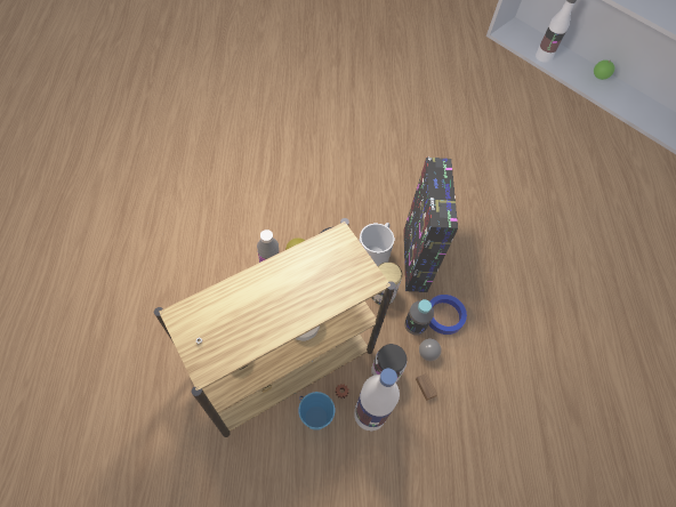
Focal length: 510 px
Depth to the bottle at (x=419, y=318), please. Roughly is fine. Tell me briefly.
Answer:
I'd say 1.2 metres.
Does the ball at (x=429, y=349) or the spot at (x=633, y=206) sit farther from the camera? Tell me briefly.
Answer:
I think the spot at (x=633, y=206).
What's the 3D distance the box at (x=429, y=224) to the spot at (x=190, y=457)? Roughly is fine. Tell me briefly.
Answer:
Approximately 0.7 metres.
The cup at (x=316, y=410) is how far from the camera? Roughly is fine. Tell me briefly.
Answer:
Around 1.2 metres.
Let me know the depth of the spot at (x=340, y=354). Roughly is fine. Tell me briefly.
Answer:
It's 1.2 metres away.
